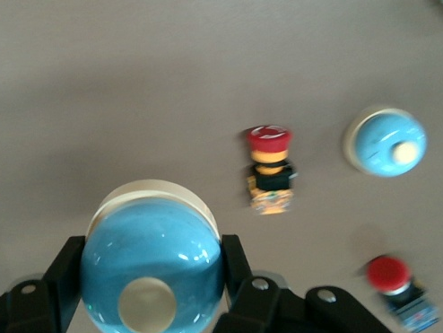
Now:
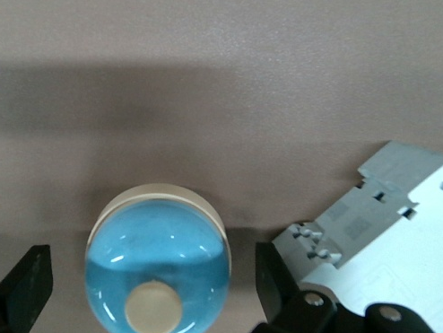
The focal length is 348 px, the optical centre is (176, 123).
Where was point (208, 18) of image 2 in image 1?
out of view
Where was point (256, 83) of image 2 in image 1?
out of view
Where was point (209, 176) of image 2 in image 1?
out of view
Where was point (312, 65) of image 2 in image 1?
out of view
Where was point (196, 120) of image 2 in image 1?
out of view
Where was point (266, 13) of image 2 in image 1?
out of view
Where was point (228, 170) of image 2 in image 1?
out of view
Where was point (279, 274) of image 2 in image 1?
on the gripper
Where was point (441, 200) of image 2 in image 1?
out of view
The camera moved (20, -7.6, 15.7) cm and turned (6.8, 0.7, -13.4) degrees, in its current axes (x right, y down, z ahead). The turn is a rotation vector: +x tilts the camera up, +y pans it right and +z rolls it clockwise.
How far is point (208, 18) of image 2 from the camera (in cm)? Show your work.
Same point in image 1: out of view, so can't triangulate
Estimated depth ~ 14.4 cm
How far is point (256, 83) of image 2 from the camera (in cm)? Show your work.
Same point in image 1: out of view, so can't triangulate
Estimated depth ~ 14.7 cm
